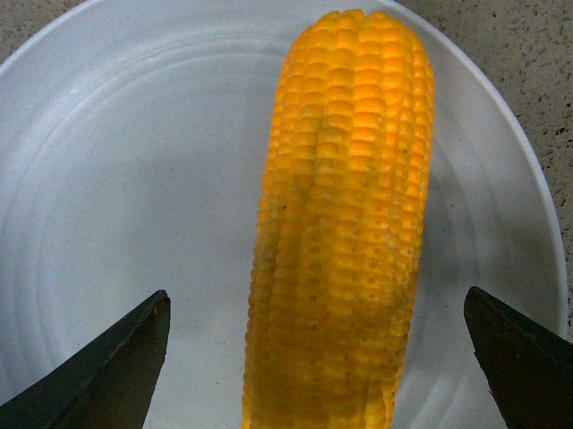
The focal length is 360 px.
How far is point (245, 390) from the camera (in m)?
0.099
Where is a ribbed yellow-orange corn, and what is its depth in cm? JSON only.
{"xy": [341, 223], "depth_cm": 9.1}
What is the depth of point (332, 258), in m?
0.090
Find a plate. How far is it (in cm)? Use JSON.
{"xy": [136, 102], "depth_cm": 15.1}
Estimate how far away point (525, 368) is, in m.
0.079
